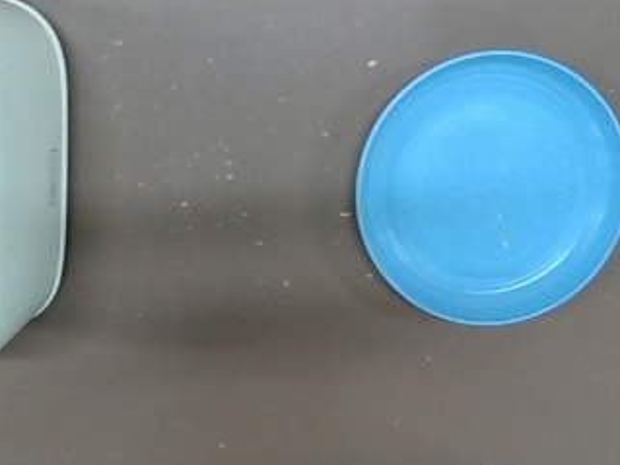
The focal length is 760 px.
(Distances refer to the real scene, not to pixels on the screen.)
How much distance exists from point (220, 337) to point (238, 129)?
15.8cm

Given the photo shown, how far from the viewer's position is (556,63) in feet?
1.71

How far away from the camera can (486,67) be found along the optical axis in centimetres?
52.4

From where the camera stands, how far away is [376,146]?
1.740 feet

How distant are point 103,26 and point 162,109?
0.228 feet

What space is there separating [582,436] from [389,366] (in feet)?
0.56

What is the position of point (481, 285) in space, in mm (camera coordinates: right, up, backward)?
(128, -39, -565)

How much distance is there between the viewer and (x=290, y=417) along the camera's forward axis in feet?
1.94

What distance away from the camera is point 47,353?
1.878ft

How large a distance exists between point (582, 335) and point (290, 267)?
9.20 inches

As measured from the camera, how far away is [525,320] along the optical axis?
21.90 inches

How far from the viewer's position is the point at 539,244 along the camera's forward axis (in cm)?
56.1

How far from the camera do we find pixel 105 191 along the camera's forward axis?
54.5cm

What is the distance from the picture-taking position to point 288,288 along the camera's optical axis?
56.8 cm

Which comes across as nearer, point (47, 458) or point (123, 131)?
point (123, 131)

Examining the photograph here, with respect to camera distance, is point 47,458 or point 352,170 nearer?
point 352,170

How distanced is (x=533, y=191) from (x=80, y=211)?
33.1cm

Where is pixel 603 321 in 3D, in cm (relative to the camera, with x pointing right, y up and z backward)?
(22.8, -6.9, -58.4)

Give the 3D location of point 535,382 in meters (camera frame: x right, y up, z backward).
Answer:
(0.177, -0.117, -0.594)

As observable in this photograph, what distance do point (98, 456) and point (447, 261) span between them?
31.0 centimetres
